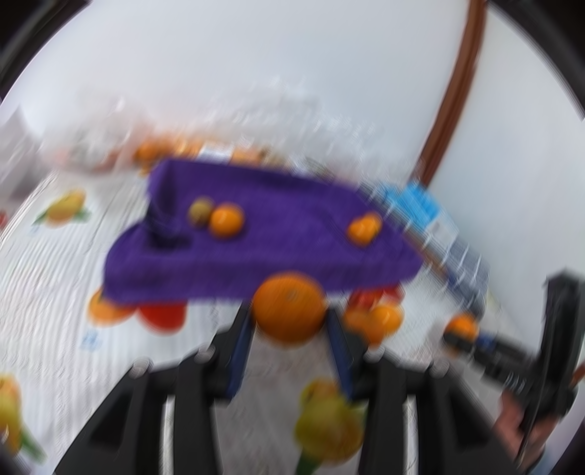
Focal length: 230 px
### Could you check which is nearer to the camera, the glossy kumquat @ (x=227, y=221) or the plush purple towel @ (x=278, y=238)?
the glossy kumquat

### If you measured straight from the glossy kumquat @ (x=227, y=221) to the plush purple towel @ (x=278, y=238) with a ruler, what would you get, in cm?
6.6 cm

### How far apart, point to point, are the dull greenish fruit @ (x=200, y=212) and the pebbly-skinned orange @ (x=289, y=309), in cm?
14.8 cm

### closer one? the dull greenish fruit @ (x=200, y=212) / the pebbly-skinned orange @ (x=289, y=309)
the pebbly-skinned orange

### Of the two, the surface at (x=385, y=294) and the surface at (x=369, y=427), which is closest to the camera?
the surface at (x=369, y=427)

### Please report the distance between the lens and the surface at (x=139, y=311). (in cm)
13.3 cm

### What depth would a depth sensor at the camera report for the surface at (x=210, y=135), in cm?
35.5 cm

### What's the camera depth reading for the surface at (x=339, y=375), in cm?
8.0 cm

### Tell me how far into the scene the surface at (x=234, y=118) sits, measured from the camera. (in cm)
37.6 cm

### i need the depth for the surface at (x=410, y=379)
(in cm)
6.6 cm

